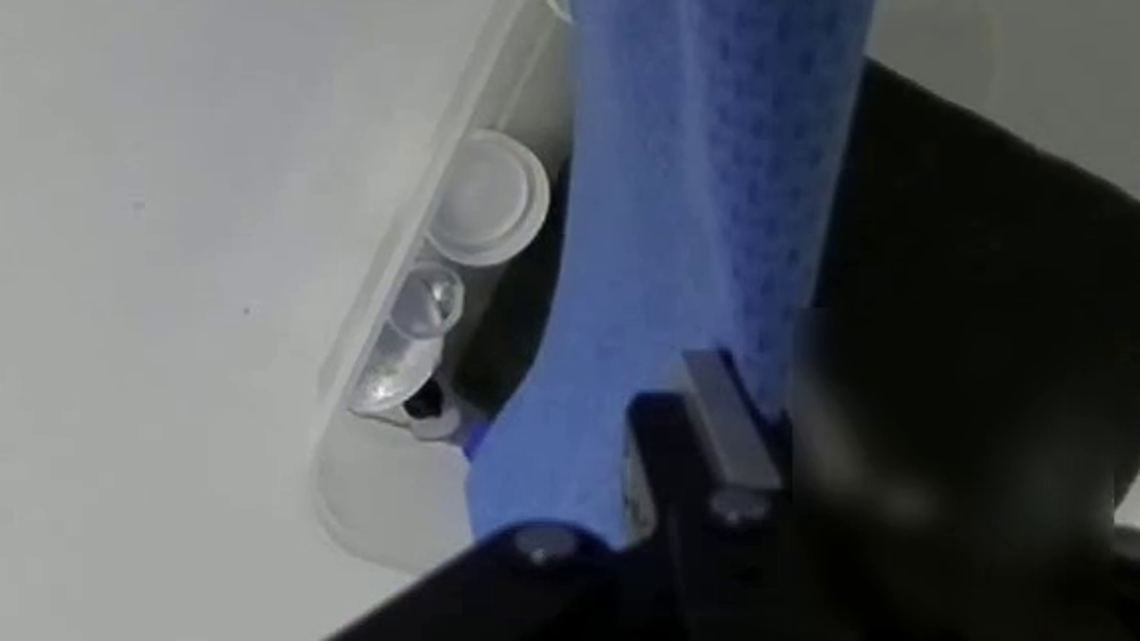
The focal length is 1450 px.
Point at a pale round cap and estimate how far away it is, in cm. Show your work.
Pixel: (491, 199)
Endpoints: (466, 267), (518, 142)
Size in the image = sqrt((518 - 466)^2 + (267 - 142)^2) = 135 px
Actual size: about 3.1 cm
Depth = focal length * actual size / size in the image = 1450 * 3.1 / 135 = 33.3 cm
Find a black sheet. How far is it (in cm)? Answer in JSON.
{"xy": [1041, 264], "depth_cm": 28.1}
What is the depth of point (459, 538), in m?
0.373
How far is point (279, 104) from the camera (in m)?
0.318
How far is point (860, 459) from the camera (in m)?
0.142
